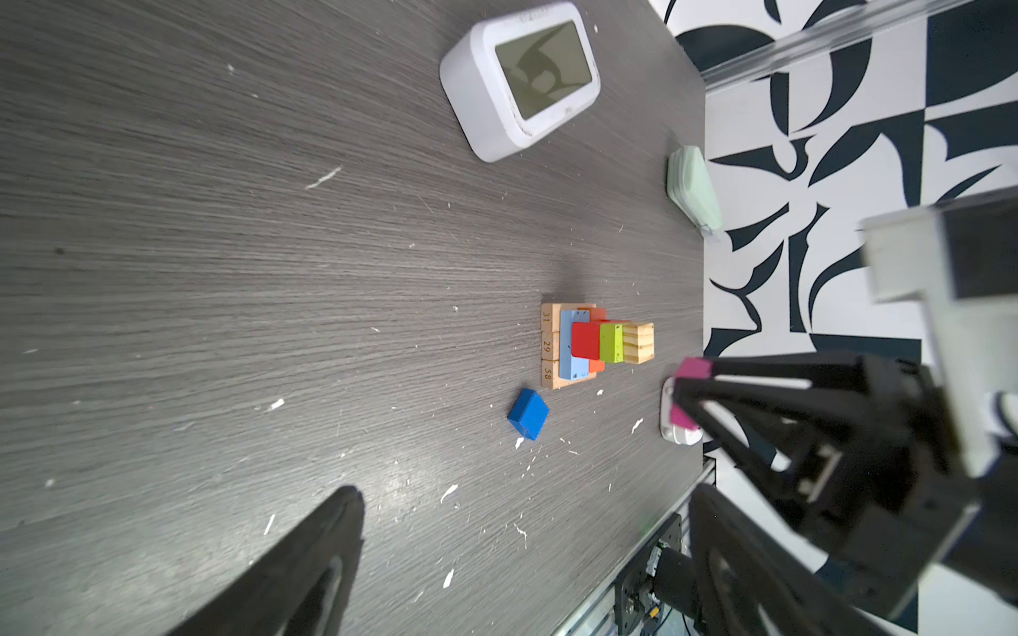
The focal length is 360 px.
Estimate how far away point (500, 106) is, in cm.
23.5
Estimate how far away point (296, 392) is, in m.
0.190
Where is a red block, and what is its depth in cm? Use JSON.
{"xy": [585, 329], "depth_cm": 31.7}
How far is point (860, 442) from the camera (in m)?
0.134
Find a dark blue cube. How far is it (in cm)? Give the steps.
Pixel: (528, 416)
Edges: (519, 432), (539, 396)
Size in the image = √((539 − 519)² + (432 − 396)²) = 41 px
Physical size ≈ 3.3 cm
Distance = focal length × physical size ÷ size in the image = 360 × 3.3 ÷ 41 = 29.0 cm
